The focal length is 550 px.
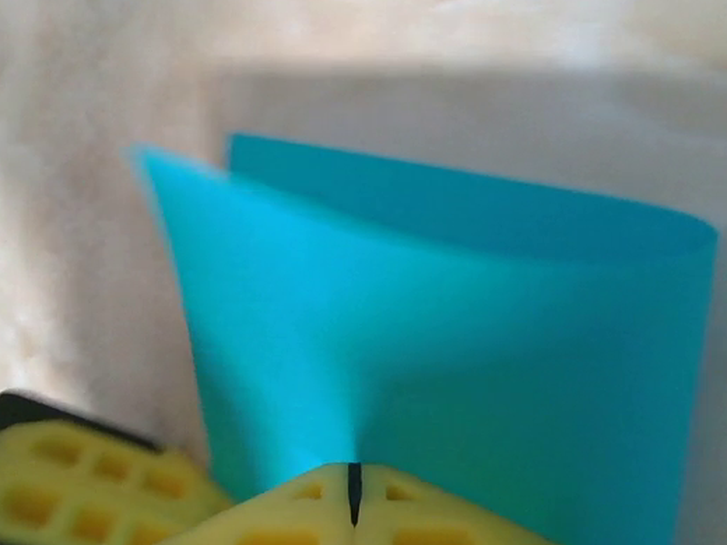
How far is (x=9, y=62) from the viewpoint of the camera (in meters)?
0.18

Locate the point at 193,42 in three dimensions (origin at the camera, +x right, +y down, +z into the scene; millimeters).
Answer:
(-36, -49, 118)

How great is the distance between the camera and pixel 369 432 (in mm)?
96

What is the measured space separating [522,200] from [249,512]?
5.6 centimetres

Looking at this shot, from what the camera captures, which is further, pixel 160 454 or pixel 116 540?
pixel 160 454

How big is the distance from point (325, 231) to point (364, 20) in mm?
34

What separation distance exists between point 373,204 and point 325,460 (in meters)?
0.05

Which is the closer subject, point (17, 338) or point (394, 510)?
point (394, 510)

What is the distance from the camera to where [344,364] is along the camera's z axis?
3.77 inches

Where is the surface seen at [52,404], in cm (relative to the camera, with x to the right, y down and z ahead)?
(-7.6, 3.2, 13.1)

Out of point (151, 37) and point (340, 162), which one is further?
point (151, 37)

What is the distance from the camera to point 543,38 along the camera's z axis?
0.07 m

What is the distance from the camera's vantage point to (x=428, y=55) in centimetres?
8.2

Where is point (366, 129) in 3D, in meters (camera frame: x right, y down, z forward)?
(0.001, -0.023, 0.091)

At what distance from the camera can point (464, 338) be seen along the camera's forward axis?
0.260ft

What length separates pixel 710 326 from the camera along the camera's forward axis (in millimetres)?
63

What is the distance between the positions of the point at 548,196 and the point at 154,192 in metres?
0.10

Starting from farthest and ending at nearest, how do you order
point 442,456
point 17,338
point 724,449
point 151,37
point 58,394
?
point 17,338 > point 58,394 > point 151,37 > point 442,456 > point 724,449

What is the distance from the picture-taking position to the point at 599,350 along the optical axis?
6.8 centimetres

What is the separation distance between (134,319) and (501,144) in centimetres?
11.4

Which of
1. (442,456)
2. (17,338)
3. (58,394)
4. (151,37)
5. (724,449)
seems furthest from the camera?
(17,338)

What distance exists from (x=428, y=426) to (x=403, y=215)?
3.4 cm

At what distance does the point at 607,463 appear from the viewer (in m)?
0.07
